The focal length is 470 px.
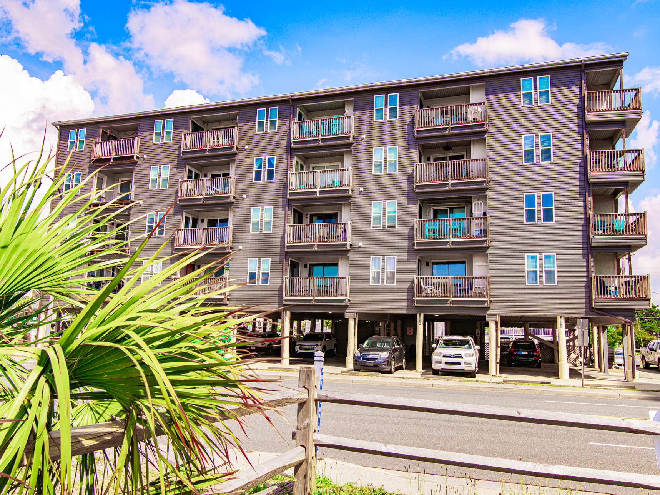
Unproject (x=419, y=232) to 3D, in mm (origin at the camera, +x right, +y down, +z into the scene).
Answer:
(4873, -826, 25655)

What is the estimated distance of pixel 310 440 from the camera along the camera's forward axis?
472 centimetres

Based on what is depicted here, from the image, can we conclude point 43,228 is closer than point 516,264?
Yes

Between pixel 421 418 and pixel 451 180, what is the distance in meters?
16.3

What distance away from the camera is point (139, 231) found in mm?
31609

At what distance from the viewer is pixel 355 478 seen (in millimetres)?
5937

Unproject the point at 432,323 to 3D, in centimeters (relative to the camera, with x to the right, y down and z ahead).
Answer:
(843, 628, 3886)

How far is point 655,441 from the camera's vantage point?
4.14 meters

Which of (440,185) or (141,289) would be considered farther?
(440,185)

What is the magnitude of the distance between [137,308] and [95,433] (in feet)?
2.45

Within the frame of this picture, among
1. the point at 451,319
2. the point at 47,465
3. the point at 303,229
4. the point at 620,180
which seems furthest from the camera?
the point at 451,319

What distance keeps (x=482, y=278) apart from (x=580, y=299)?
15.2ft

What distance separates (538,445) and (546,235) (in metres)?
17.2

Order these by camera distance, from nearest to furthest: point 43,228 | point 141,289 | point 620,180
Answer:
point 141,289 < point 43,228 < point 620,180

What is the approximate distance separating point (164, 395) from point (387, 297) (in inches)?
967

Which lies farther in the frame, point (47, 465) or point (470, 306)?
point (470, 306)

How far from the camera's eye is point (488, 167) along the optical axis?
25172mm

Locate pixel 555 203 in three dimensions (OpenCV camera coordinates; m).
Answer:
(11.47, -2.22, 23.92)

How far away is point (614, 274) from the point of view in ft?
81.1

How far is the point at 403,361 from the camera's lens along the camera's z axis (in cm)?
2581

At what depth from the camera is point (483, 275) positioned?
2452 centimetres

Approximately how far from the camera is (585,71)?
24.3m

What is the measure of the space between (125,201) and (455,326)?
25259 millimetres
